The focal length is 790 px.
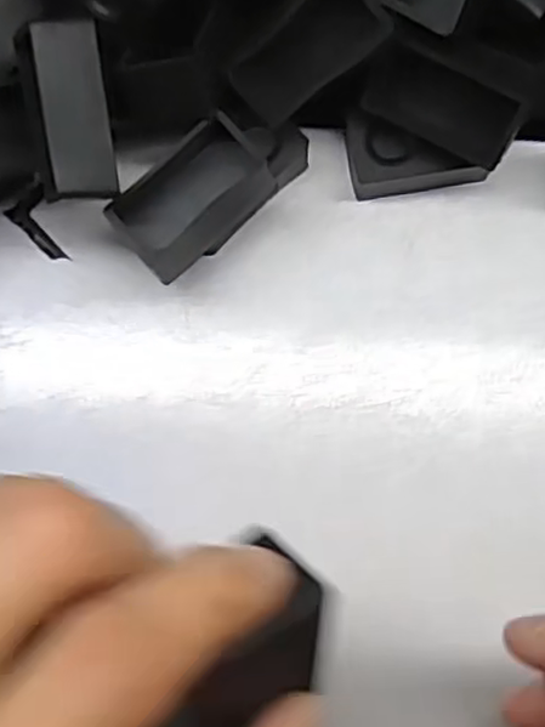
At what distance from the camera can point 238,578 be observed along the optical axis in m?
0.131

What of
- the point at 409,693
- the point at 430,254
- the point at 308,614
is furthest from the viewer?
the point at 430,254

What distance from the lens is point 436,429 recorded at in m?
0.231

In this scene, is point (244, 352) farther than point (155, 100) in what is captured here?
Yes

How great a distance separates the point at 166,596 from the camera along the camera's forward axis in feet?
0.390

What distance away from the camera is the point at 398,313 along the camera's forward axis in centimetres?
23.7

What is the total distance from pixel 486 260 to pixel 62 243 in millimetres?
127

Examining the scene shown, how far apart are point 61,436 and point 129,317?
0.131 ft

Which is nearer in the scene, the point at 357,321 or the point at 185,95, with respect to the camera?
the point at 185,95

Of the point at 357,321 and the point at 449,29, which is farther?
the point at 357,321

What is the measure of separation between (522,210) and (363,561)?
0.116m

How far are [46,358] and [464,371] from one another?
0.123 m

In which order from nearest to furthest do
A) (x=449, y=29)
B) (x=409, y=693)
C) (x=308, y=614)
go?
(x=308, y=614) < (x=449, y=29) < (x=409, y=693)

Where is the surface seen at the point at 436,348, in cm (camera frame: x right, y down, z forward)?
(4.9, -0.4, 23.4)

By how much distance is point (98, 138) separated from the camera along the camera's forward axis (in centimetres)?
20.3

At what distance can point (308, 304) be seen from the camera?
239 millimetres

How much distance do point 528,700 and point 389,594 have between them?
51mm

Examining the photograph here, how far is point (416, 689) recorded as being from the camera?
21.7 cm

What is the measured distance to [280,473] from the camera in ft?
0.753

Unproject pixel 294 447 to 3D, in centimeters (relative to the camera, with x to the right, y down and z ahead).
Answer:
(0.7, 2.5, 23.1)

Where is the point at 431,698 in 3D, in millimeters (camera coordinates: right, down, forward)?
(45, 94, 217)

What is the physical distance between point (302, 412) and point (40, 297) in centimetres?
8.5

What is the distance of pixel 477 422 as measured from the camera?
23.0cm
